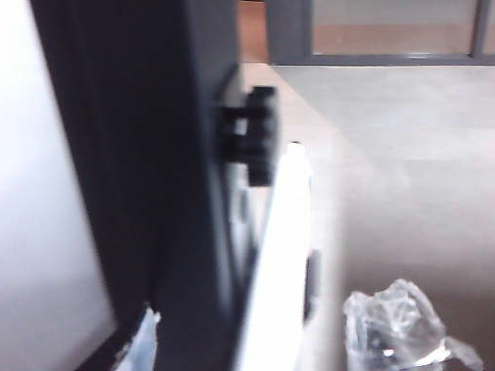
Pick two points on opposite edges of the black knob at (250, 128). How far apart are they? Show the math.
True span ~ 2.1 cm
Opposite edges: (250, 93), (250, 185)
Span in pixels = 185 - 93 = 92 px
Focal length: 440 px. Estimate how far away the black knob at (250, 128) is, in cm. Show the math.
Depth = focal length * true span / span in pixels = 440 * 2.1 / 92 = 10.0 cm
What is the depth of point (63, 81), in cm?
8.7
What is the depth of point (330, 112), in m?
2.087
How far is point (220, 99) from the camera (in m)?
0.092
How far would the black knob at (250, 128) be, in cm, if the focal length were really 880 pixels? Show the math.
Depth = focal length * true span / span in pixels = 880 * 2.1 / 92 = 20.1 cm
